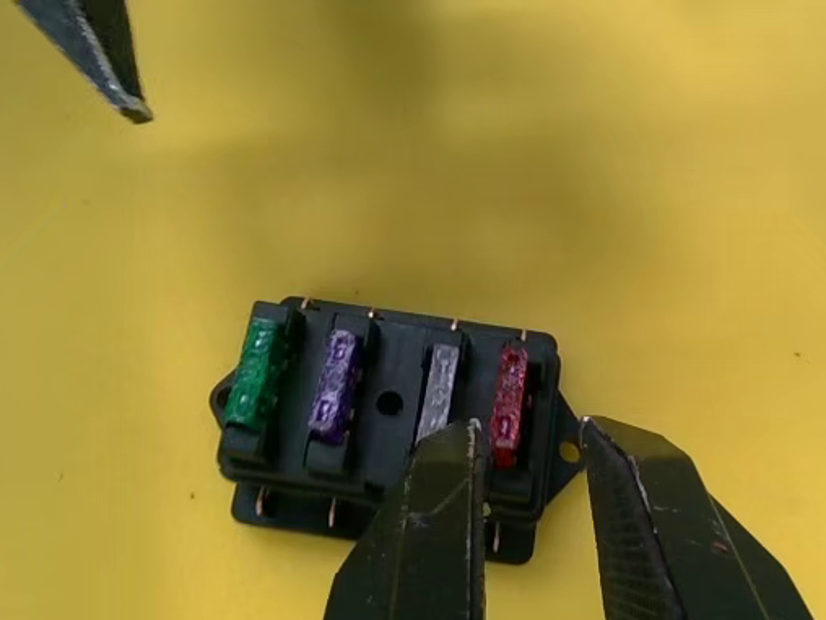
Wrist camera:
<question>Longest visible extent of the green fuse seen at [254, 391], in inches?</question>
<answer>About 0.8 in, I think.</answer>
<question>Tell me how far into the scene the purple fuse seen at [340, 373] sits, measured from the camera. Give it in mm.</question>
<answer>It's about 124 mm away.</answer>
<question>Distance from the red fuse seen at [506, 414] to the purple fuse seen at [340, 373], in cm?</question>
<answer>Around 3.3 cm, point to point.</answer>
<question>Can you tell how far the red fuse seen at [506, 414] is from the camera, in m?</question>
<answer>Somewhere near 0.122 m.</answer>
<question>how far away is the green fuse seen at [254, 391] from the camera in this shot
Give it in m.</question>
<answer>That's 0.122 m.</answer>
